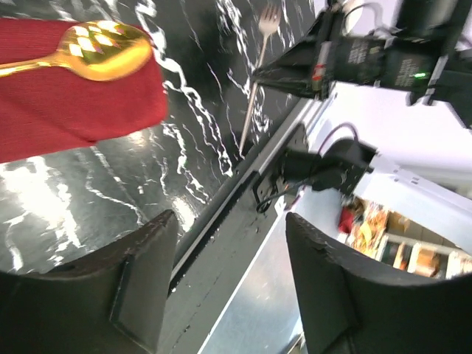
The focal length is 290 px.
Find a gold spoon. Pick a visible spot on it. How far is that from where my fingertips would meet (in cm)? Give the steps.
Where the fingertips would meet: pixel (233, 217), depth ≈ 14.9 cm
Gold spoon: pixel (102, 51), depth ≈ 22.0 cm
Forward = object depth − fingertip depth = 22.0 − 14.9 = 7.1 cm
Right of the fingertips ≈ -10.2 cm
Down from the fingertips ≈ -11.9 cm
Total distance = √(forward² + right² + down²) = √(7.1² + (-10.2)² + (-11.9)²) = 17.2 cm
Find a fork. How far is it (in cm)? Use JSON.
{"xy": [269, 21], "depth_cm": 44.1}
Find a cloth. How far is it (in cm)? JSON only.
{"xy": [54, 110], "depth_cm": 20.5}
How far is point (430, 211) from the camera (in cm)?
39.5
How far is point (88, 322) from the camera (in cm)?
6.0
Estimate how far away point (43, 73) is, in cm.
20.0
